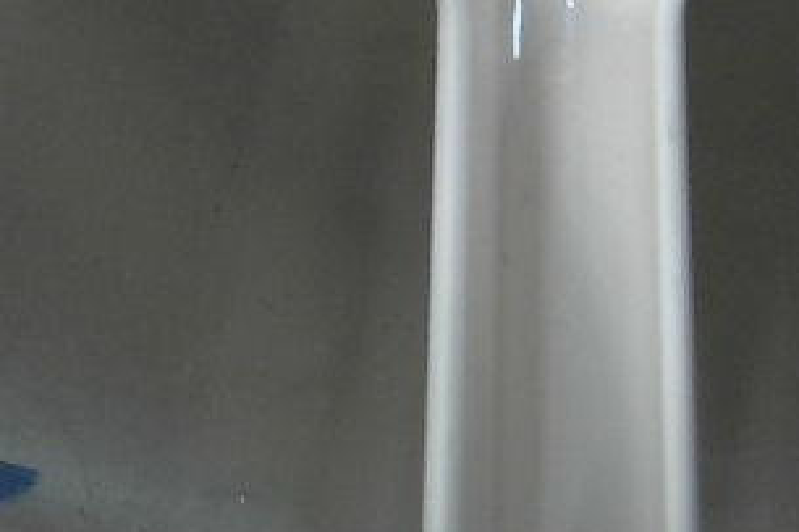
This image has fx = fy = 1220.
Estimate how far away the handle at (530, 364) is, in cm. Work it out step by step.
True size ≈ 2.9 cm
Endpoints: (430, 364), (690, 364)
Size in pixels = 690 - 430 = 260 px
Depth = focal length · true size / size in pixels = 1220 · 2.9 / 260 = 13.6 cm
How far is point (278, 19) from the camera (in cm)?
21.3
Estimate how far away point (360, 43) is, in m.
0.213
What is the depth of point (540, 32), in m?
0.143
